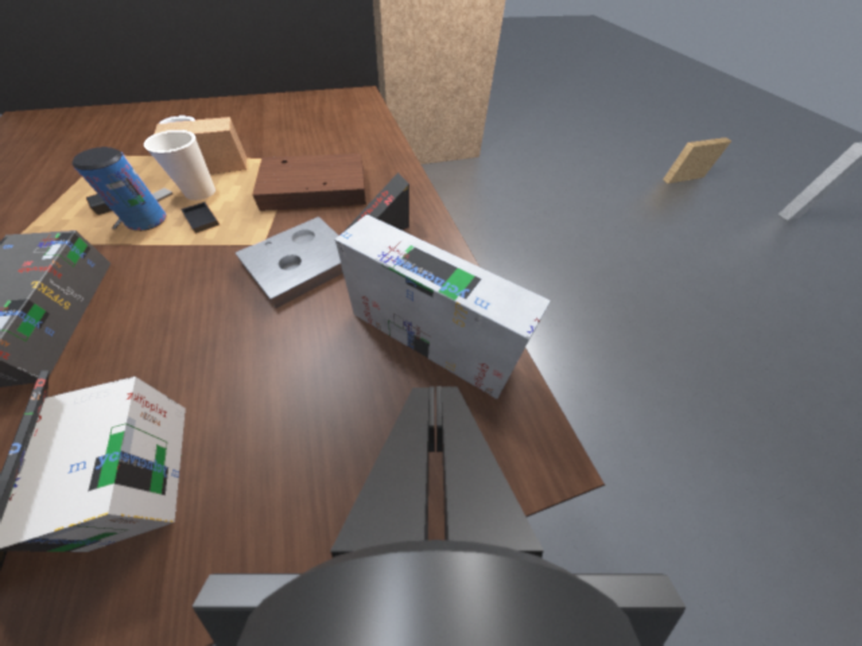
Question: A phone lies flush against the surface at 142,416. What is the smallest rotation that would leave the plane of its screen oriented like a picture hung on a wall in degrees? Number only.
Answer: 0

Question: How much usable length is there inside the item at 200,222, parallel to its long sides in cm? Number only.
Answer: 6.5

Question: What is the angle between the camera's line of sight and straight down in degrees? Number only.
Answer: 36

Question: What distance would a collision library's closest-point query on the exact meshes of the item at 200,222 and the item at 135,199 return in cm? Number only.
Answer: 2.7

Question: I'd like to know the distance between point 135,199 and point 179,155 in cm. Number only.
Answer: 10.8

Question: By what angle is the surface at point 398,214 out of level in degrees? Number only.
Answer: 90

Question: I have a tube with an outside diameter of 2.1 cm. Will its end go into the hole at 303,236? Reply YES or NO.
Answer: YES

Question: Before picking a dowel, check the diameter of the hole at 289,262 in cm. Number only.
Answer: 3.7

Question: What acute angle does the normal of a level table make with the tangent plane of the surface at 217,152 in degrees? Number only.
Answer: 0

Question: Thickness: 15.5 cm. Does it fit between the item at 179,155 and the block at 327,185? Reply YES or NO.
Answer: NO

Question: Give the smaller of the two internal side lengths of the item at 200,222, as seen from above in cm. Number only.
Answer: 3.8

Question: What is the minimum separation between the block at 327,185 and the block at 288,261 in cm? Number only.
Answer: 6.3

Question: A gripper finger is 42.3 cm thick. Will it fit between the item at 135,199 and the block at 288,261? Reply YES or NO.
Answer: NO

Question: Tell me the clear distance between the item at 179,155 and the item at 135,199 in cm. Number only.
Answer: 4.1

